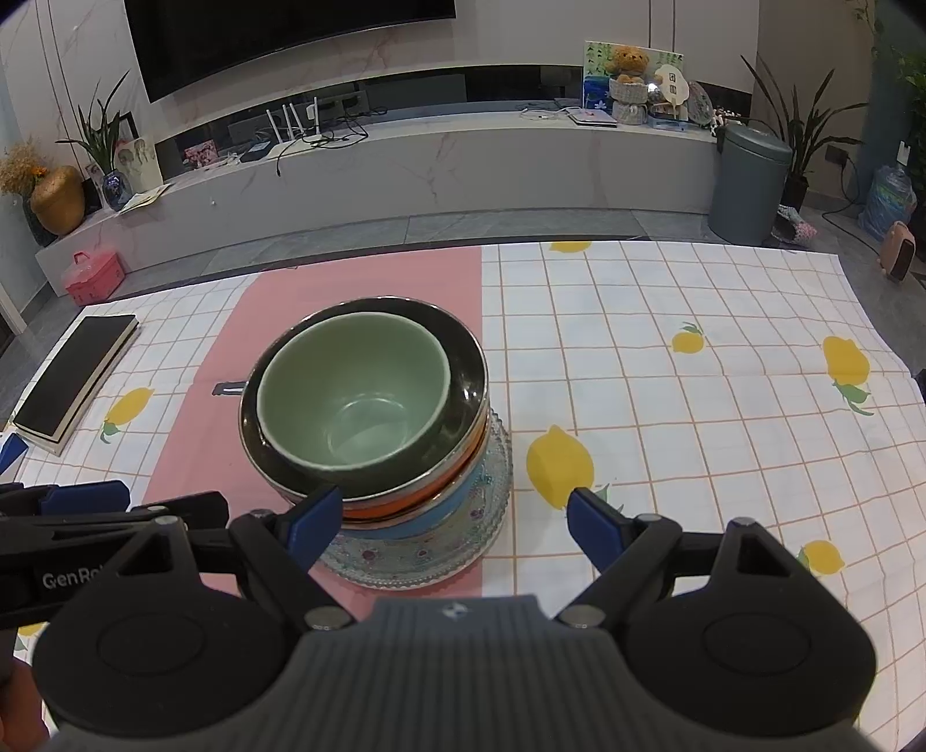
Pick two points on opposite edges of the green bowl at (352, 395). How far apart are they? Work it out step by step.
Actual size ~ 9.8 cm
Edge pixels: (266, 438), (442, 349)
Apparent size = sqrt((442 - 266)**2 + (438 - 349)**2) = 197 px
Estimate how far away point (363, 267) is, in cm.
50.2
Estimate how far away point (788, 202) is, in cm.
123.1
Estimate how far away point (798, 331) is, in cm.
36.8
